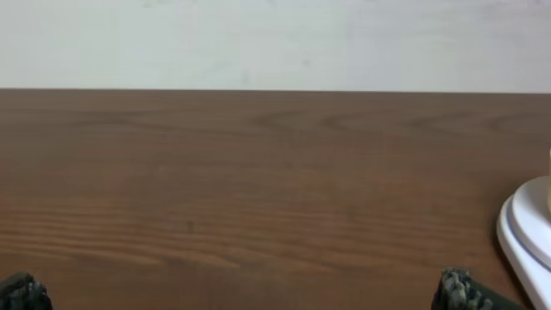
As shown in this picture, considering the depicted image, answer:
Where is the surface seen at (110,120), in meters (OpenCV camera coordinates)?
(-0.212, -0.044, 0.512)

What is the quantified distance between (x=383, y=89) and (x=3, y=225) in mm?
502

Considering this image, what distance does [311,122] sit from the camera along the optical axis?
0.518 m

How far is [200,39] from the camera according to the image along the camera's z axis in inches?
22.25

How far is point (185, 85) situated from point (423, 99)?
340 millimetres

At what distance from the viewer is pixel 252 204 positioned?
0.376m

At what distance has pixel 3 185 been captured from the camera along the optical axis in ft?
1.274

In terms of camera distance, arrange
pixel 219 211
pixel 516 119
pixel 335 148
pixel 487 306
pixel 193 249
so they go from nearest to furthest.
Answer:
1. pixel 487 306
2. pixel 193 249
3. pixel 219 211
4. pixel 335 148
5. pixel 516 119

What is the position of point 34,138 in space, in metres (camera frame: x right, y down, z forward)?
(-0.289, -0.020, 0.469)

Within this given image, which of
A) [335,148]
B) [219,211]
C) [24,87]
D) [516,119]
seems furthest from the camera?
[24,87]

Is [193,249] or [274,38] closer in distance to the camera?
[193,249]

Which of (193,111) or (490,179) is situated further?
(193,111)

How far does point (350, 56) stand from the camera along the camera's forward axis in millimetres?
583

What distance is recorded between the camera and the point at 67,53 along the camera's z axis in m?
0.571

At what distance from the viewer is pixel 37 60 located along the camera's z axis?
575mm

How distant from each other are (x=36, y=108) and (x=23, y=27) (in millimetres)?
119

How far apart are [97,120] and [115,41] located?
0.419ft

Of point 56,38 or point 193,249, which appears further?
point 56,38

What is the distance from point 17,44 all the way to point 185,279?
0.477 meters

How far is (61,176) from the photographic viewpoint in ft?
1.326

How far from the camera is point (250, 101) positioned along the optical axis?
56.7cm

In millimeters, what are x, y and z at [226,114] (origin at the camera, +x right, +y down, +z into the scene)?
(-64, -53, 532)

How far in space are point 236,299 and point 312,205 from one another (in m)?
0.123
